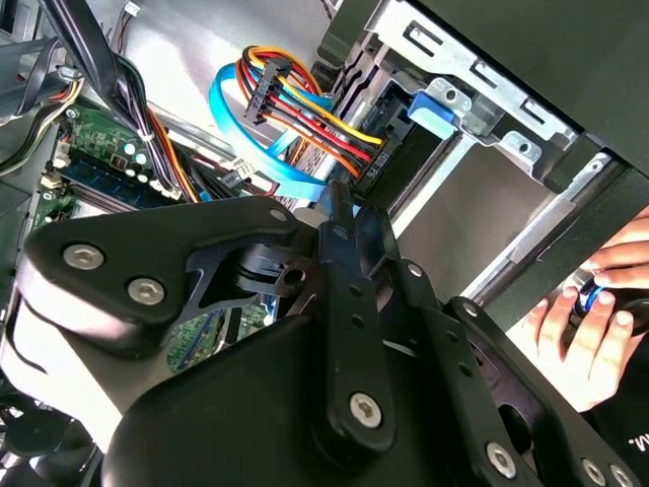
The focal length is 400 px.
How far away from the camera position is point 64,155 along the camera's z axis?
0.28m

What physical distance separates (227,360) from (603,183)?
145mm

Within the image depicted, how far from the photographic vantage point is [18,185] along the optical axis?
1.018ft

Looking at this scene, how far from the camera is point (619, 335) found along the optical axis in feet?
1.12

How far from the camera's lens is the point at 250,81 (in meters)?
0.15

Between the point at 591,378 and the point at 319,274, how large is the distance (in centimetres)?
37.9

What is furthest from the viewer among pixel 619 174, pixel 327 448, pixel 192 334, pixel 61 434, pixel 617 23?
pixel 192 334

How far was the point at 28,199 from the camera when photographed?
0.31 m

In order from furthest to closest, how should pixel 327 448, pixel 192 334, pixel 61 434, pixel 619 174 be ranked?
pixel 192 334, pixel 61 434, pixel 619 174, pixel 327 448

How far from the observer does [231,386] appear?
0.07 meters

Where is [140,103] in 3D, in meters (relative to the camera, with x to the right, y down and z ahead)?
(-0.099, -0.074, 0.216)

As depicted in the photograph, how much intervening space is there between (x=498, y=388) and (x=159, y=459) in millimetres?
82

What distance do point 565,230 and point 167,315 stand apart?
14.4 cm

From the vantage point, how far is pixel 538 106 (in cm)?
12.9

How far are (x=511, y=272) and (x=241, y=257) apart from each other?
116 mm

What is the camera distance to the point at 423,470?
0.217 feet

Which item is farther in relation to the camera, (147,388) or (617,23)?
(617,23)

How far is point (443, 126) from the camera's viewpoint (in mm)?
139

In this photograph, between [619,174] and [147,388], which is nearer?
[147,388]

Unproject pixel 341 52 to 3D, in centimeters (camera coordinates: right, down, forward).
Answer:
(0.5, -5.7, 12.0)

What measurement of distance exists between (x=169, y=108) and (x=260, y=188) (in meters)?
0.09

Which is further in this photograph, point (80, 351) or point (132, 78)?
point (132, 78)

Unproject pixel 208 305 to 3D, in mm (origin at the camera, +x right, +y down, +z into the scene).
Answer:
(-30, 17, 103)
